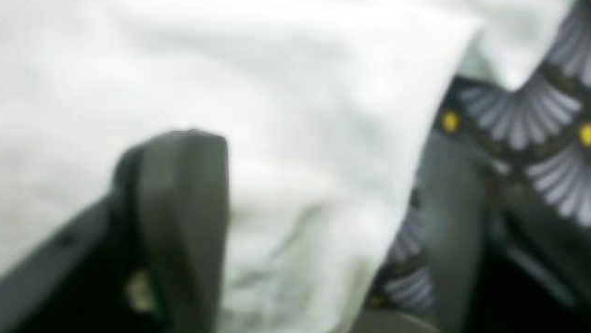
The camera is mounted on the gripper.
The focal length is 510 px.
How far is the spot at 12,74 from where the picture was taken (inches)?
Around 6.6 in.
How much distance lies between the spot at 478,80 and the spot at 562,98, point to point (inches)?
~1.0 in
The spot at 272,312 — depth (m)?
I'd say 0.161 m.
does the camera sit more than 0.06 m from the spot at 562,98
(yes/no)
Yes
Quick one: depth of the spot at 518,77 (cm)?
Looks like 14.0 cm.
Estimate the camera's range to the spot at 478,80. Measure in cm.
Around 14.5 cm.
